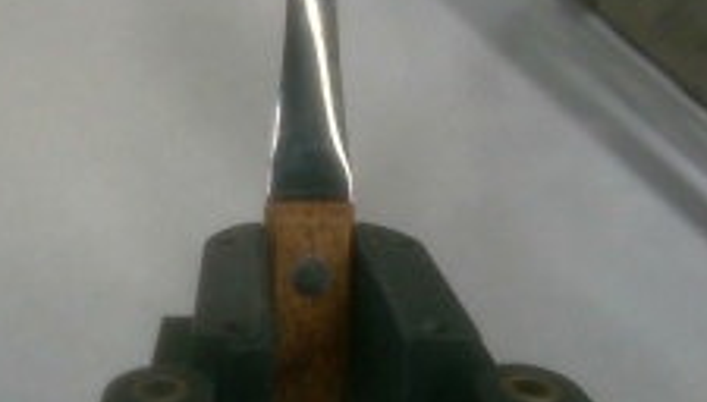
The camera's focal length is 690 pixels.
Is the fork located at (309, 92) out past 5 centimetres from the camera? yes
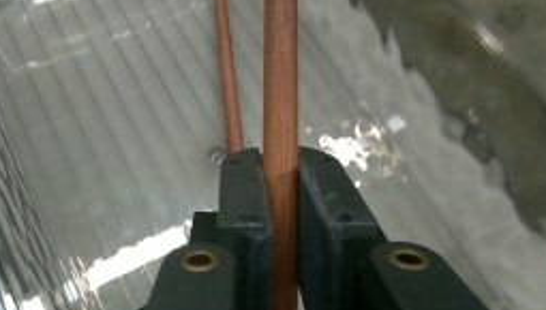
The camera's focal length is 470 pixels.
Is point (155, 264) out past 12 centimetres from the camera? yes
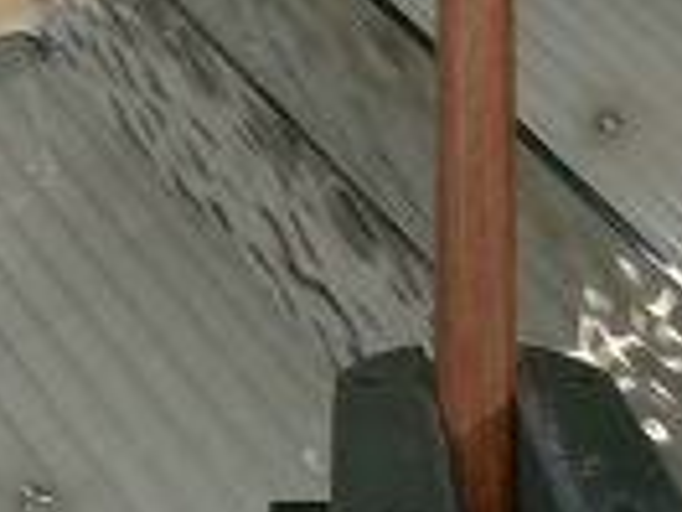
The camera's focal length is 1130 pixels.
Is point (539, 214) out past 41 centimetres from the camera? no
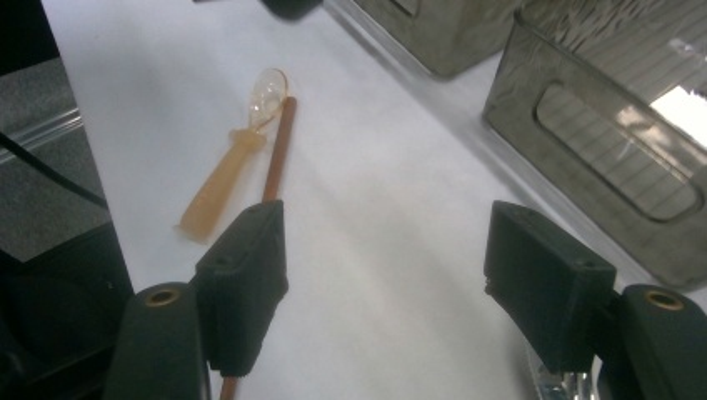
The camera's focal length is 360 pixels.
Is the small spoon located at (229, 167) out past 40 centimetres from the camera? no
